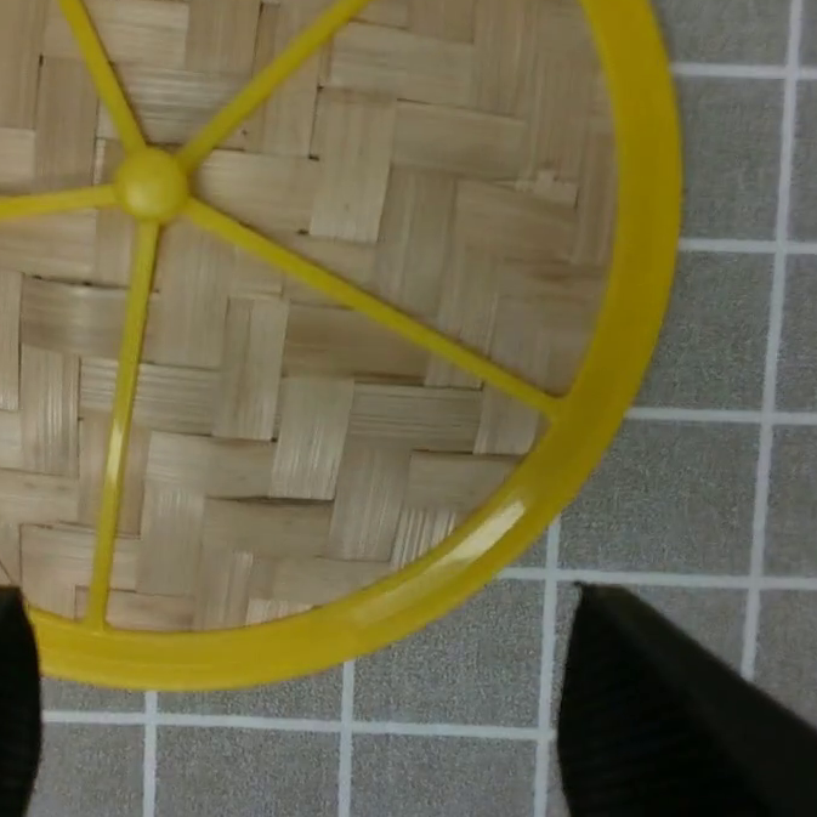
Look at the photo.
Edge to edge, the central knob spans 0.013 meters.
